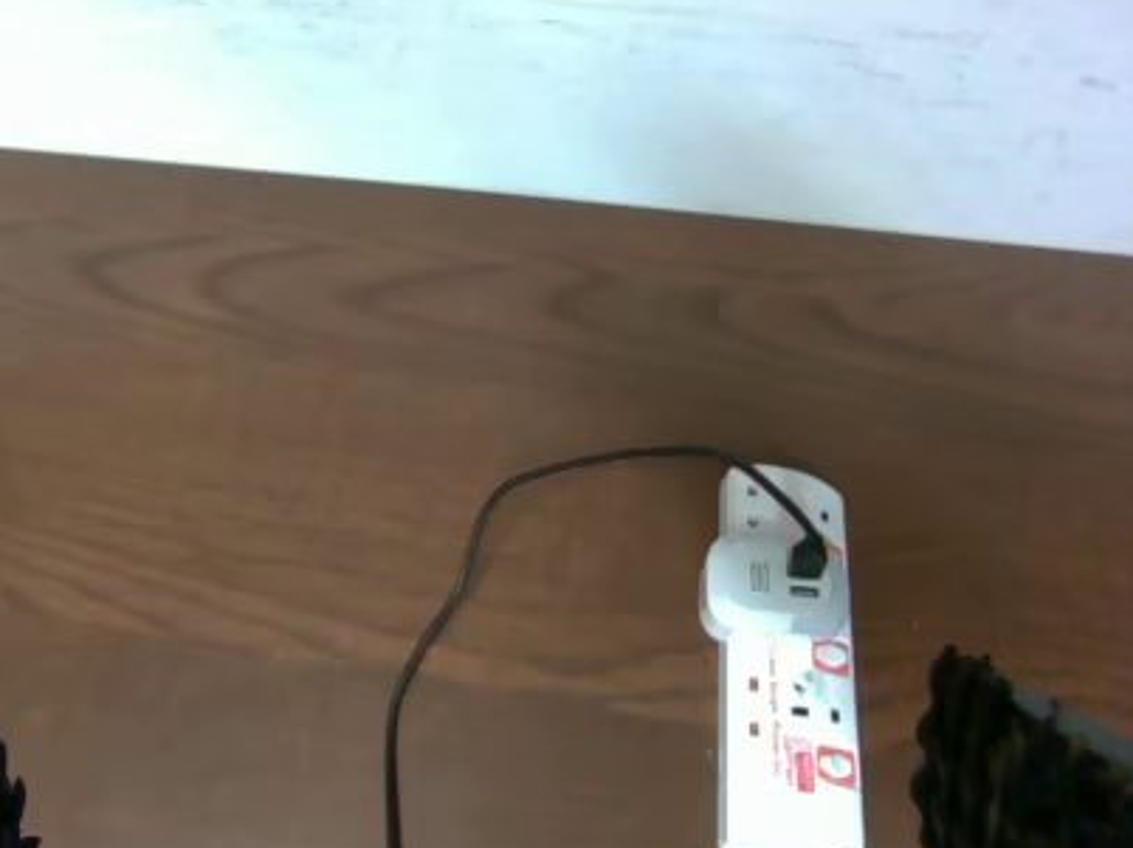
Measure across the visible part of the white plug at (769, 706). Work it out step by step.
True size ≈ 6.9 cm
Edge pixels: (720, 710), (855, 701)
Size in the image = √((855 − 720)² + (710 − 701)²) = 135 px
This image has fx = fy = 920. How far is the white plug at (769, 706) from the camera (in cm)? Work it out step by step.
Distance from the camera = focal length × true size / size in the image = 920 × 6.9 / 135 = 47.0 cm
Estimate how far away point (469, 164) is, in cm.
64.3
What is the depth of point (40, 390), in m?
0.60
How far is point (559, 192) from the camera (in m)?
0.65
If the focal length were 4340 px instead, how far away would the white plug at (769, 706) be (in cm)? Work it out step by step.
Distance from the camera = focal length × true size / size in the image = 4340 × 6.9 / 135 = 221.8 cm
